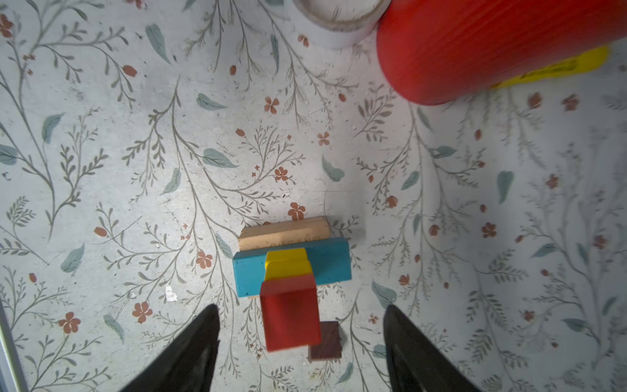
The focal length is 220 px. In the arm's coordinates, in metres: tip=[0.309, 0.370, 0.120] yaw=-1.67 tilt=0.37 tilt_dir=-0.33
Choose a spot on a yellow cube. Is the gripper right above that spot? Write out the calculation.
Yellow cube: at (288, 263)
Going straight down, the gripper lands at: (295, 289)
Error right in the image ≈ -0.003 m
Error up in the image ≈ 0.002 m
Image right, in the arm's axes = (cos(yaw), sin(yaw)) = (cos(-1.67), sin(-1.67)) = (-0.099, -0.995)
Image up, in the arm's axes = (-sin(yaw), cos(yaw)) = (0.995, -0.099)
Move = error right * image right + error up * image up = -0.003 * (-0.099, -0.995) + 0.002 * (0.995, -0.099) = (0.002, 0.003) m
Goal = tip + move = (0.309, 0.370) + (0.002, 0.003) = (0.311, 0.373) m
Distance to move = sqrt(0.002^2 + 0.003^2) = 0.004 m
Lined up (within 0.02 m)? 0.004 < 0.02, so yes
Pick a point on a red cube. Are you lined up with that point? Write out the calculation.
Red cube: at (288, 296)
Going straight down, the gripper lands at: (295, 289)
Error right in the image ≈ -0.004 m
Error up in the image ≈ -0.001 m
Image right, in the arm's axes = (cos(yaw), sin(yaw)) = (cos(-1.67), sin(-1.67)) = (-0.099, -0.995)
Image up, in the arm's axes = (-sin(yaw), cos(yaw)) = (0.995, -0.099)
Move = error right * image right + error up * image up = -0.004 * (-0.099, -0.995) + (-0.001) * (0.995, -0.099) = (-0.001, 0.004) m
Goal = tip + move = (0.309, 0.370) + (-0.001, 0.004) = (0.308, 0.374) m
Distance to move = sqrt((-0.001)^2 + 0.004^2) = 0.004 m
Lined up (within 0.02 m)? 0.004 < 0.02, so yes
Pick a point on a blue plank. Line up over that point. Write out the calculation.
Blue plank: at (327, 252)
Going straight down, the gripper lands at: (295, 289)
Error right in the image ≈ 0.028 m
Error up in the image ≈ -0.001 m
Image right, in the arm's axes = (cos(yaw), sin(yaw)) = (cos(-1.67), sin(-1.67)) = (-0.099, -0.995)
Image up, in the arm's axes = (-sin(yaw), cos(yaw)) = (0.995, -0.099)
Move = error right * image right + error up * image up = 0.028 * (-0.099, -0.995) + (-0.001) * (0.995, -0.099) = (-0.004, -0.028) m
Goal = tip + move = (0.309, 0.370) + (-0.004, -0.028) = (0.305, 0.342) m
Distance to move = sqrt((-0.004)^2 + (-0.028)^2) = 0.028 m
Lined up to begin with (within 0.02 m)? 0.028 >= 0.02, so no
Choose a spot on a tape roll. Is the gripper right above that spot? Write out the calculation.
Tape roll: at (336, 34)
Going straight down, the gripper lands at: (295, 289)
Error right in the image ≈ 0.038 m
Error up in the image ≈ 0.159 m
Image right, in the arm's axes = (cos(yaw), sin(yaw)) = (cos(-1.67), sin(-1.67)) = (-0.099, -0.995)
Image up, in the arm's axes = (-sin(yaw), cos(yaw)) = (0.995, -0.099)
Move = error right * image right + error up * image up = 0.038 * (-0.099, -0.995) + 0.159 * (0.995, -0.099) = (0.154, -0.054) m
Goal = tip + move = (0.309, 0.370) + (0.154, -0.054) = (0.463, 0.316) m
Distance to move = sqrt(0.154^2 + (-0.054)^2) = 0.163 m
Lined up (within 0.02 m)? 0.163 >= 0.02, so no
